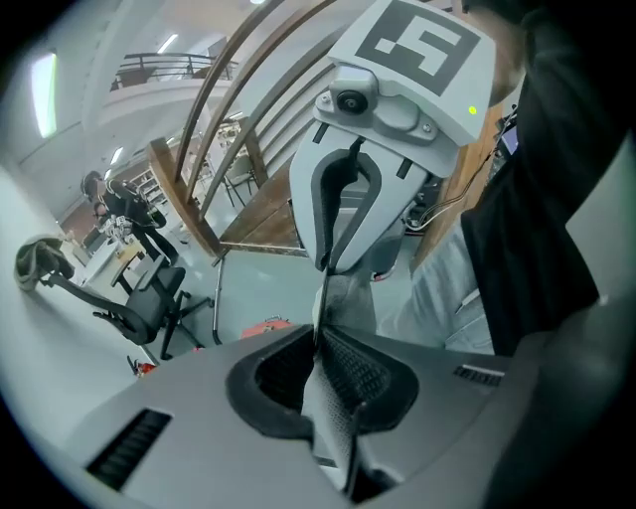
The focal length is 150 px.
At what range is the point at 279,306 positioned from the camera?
1.110 metres

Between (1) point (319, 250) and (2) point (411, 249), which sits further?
(2) point (411, 249)

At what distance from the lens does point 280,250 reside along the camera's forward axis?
1.414m

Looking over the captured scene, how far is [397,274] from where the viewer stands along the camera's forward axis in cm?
116.4

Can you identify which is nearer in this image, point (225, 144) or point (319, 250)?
point (319, 250)

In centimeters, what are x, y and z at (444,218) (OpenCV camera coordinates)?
(69.9, -19.9, 67.5)

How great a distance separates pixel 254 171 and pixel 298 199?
7.791ft

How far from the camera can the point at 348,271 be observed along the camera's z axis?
134mm

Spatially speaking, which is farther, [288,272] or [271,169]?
[271,169]

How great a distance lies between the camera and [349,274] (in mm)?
135

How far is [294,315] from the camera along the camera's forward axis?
105.3 centimetres

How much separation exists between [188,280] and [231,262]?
569 mm

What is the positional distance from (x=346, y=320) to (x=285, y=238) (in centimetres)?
122.1

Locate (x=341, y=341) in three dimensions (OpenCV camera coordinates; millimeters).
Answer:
(14, 54, 84)

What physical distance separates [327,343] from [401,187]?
12.0 cm

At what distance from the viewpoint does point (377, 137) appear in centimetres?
8.3

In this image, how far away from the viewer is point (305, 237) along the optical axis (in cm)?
11.9

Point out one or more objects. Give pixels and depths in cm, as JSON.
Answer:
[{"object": "dust bag", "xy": [340, 297], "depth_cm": 12.9}]
